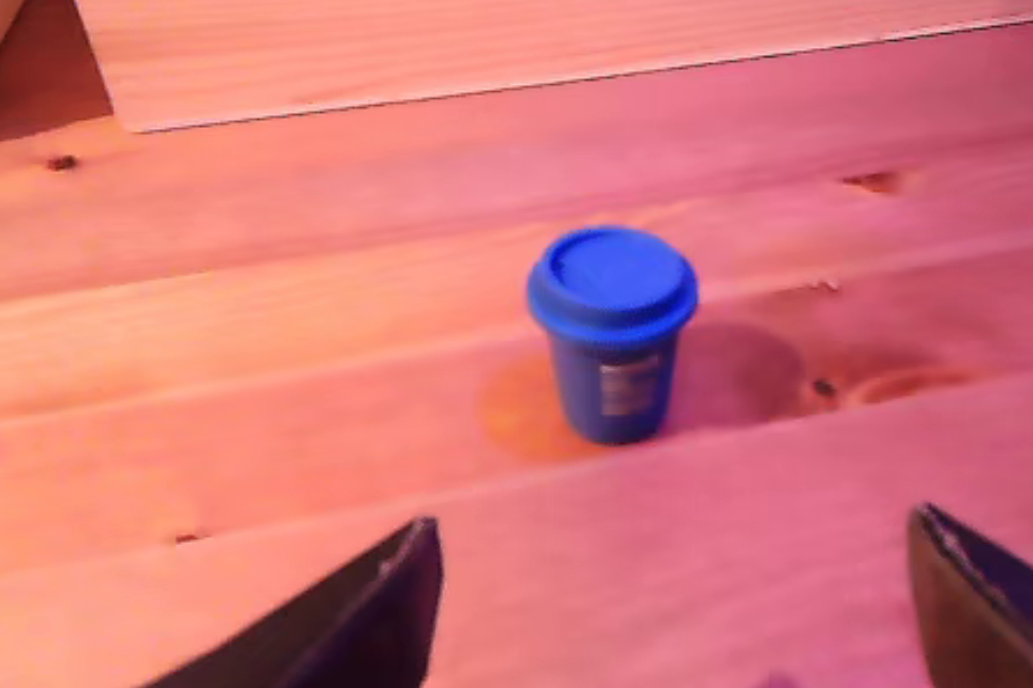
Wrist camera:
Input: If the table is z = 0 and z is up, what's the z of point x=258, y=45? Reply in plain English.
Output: Measured up from the table, point x=258, y=45 is at 2.7 cm.
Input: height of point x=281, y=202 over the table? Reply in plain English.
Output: Measured up from the table, point x=281, y=202 is at 0.0 cm.
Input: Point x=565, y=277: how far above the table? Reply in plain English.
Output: Relative to the table, the height of point x=565, y=277 is 4.0 cm.
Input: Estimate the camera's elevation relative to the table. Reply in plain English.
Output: The lens's height over the table is 17.6 cm.
